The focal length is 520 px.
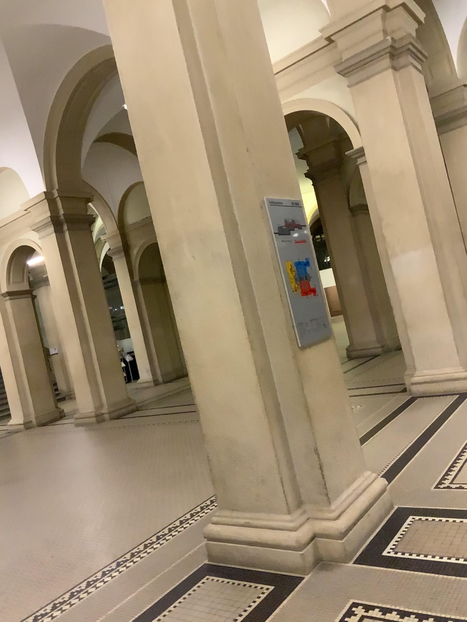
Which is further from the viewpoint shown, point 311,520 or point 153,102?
point 153,102

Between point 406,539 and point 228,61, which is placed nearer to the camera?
point 406,539

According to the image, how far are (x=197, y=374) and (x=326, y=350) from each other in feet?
2.65

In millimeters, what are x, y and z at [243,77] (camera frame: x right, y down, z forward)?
(65, -1363, 3119)

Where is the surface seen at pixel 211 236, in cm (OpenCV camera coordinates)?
(-12, -40, 302)

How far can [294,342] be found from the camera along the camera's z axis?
304 cm

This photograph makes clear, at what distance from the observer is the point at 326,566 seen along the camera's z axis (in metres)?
2.80

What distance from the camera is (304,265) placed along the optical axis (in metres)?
3.21

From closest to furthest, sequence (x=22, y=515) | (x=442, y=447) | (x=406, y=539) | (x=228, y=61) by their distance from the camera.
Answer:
(x=406, y=539) < (x=228, y=61) < (x=442, y=447) < (x=22, y=515)

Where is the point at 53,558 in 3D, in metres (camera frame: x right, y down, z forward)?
(-1.28, 1.82, 3.70)

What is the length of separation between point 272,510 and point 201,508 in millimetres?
1219

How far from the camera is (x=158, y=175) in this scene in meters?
3.20

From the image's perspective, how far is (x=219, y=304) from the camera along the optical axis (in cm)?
304

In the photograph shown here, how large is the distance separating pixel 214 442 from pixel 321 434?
67cm

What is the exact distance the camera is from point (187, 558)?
3.29 metres

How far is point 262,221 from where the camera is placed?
10.0 feet

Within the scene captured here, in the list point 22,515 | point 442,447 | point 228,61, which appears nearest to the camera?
point 228,61

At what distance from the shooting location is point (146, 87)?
3166 millimetres

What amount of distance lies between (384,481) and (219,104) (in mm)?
2744

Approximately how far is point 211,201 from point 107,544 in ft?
8.50

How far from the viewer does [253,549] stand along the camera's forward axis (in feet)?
9.79

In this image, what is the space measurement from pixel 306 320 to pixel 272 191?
2.66ft
